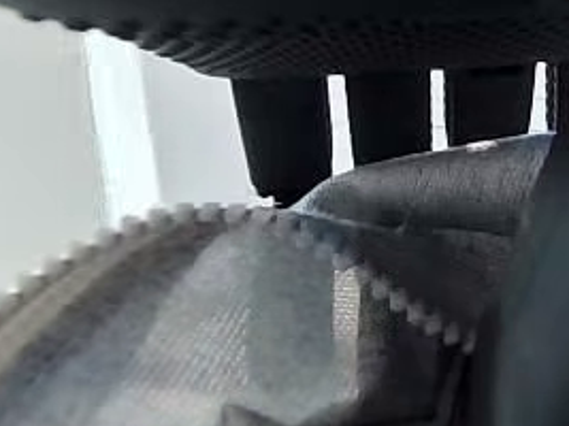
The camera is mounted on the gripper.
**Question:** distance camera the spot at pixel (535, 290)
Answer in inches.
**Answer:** 2.7

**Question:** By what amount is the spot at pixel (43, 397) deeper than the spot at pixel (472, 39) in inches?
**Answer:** 1.3

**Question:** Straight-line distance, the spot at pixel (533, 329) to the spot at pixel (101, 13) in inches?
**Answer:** 2.3

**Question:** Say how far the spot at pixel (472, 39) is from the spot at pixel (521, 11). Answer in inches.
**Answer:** 0.5

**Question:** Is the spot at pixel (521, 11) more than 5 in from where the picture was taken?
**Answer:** No.

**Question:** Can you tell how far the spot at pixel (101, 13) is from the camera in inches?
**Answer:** 3.0

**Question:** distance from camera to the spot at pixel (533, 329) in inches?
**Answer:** 2.7

